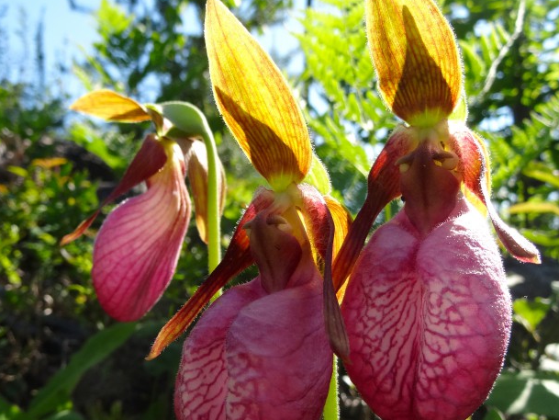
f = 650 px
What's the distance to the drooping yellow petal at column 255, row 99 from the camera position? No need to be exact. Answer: Estimated at 14cm.
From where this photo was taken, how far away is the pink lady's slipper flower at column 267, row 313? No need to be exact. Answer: Looks like 13cm.
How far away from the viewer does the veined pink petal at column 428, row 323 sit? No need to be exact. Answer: 12cm from the camera.
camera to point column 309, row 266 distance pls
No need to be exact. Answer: Maybe 15cm.
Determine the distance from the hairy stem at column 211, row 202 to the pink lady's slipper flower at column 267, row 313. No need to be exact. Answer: 7cm
